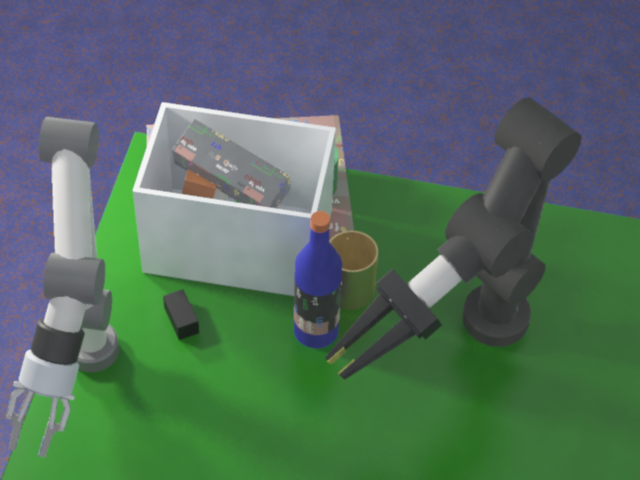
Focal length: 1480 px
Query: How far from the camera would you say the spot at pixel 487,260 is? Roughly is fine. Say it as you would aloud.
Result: seven feet
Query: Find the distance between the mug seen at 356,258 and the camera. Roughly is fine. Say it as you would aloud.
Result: eight feet
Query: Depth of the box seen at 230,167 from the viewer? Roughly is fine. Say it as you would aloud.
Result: eight feet
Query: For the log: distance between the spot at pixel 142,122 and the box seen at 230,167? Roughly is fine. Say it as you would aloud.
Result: five feet
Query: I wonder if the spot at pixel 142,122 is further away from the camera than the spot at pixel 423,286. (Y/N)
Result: Y
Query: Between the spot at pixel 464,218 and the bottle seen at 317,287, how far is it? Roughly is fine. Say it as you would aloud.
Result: one foot
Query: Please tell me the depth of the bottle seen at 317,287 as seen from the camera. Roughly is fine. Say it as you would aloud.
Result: eight feet
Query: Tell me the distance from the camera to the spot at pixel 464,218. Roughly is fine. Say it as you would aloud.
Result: seven feet
